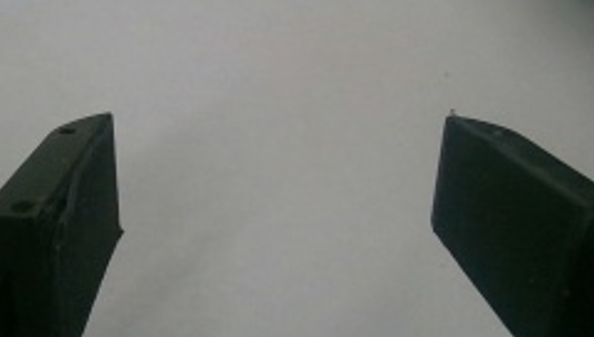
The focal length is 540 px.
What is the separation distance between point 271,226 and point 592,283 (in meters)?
0.116

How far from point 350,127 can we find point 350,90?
0.019m

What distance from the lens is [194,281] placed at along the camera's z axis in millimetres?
164

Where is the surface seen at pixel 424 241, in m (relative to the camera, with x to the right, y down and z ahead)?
(0.047, 0.027, 0.211)

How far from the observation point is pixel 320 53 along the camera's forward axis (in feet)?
0.768

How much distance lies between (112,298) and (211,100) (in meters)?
0.081

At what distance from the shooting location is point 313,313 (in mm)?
177

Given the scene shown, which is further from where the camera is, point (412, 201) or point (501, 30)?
point (501, 30)

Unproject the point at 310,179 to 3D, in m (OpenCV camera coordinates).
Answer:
(0.004, 0.004, 0.201)

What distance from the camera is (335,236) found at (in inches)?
7.65

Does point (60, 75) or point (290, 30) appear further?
point (290, 30)

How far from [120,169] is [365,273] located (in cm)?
9.1

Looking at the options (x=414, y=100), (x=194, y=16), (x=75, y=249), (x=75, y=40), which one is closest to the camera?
(x=75, y=249)

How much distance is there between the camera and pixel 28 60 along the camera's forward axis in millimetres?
173

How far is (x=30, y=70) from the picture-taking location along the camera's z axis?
172 millimetres

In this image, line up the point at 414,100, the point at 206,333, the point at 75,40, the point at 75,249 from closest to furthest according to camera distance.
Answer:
the point at 75,249
the point at 206,333
the point at 75,40
the point at 414,100

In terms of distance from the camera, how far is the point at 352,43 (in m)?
0.246

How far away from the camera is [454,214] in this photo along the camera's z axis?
10.9cm

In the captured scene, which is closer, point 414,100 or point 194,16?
point 194,16

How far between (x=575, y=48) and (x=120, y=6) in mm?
254

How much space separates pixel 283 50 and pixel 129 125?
7.7cm

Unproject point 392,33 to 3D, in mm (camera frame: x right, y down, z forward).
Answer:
(44, -64, 261)

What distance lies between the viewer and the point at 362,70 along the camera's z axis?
24.0 cm
